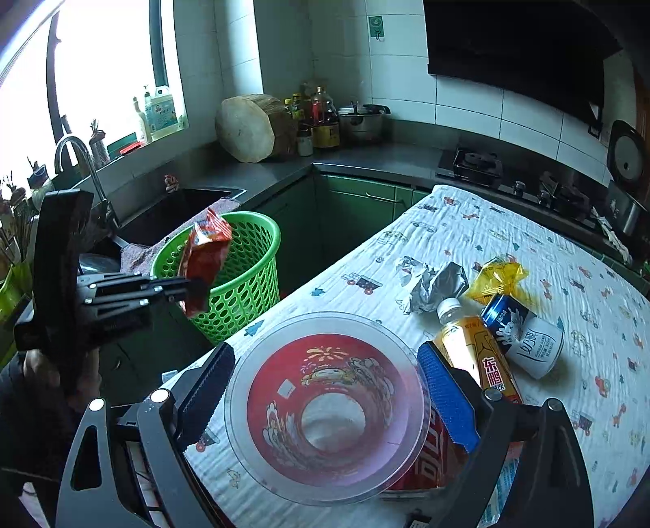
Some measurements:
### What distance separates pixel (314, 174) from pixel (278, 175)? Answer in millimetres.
159 millimeters.

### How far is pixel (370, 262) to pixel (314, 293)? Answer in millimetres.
106 millimeters.

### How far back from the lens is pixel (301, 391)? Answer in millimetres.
123 millimeters.

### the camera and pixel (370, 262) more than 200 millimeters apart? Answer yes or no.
Yes.

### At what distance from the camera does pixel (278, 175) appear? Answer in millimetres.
789 millimeters.

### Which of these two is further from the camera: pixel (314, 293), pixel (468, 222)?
Pixel (468, 222).

